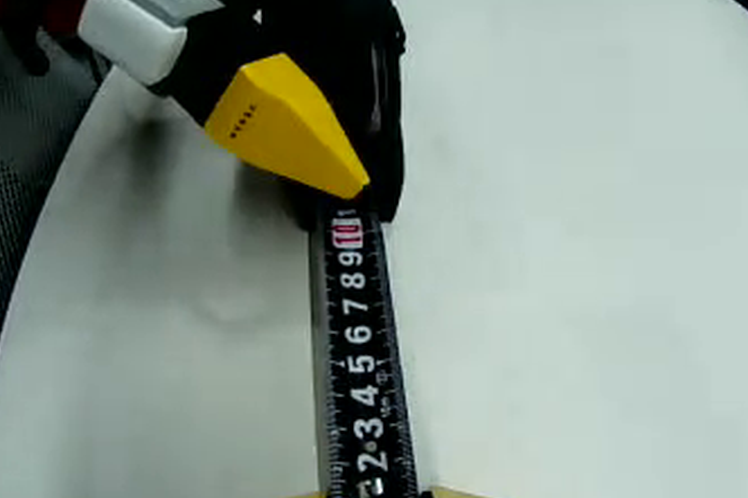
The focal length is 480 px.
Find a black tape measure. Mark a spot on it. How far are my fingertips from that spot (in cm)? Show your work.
Where the fingertips would meet: at (376, 488), depth ≈ 12.5 cm
Black tape measure: at (372, 483), depth ≈ 11.6 cm
Ahead = object depth - fingertip depth = 11.6 - 12.5 = -0.9 cm
Right of the fingertips ≈ -0.1 cm
Down from the fingertips ≈ -0.6 cm
Total distance = √(ahead² + right² + down²) = √((-0.9)² + (-0.1)² + (-0.6)²) = 1.1 cm
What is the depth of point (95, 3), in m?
0.106
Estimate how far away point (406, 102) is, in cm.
22.2
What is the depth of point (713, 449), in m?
0.122
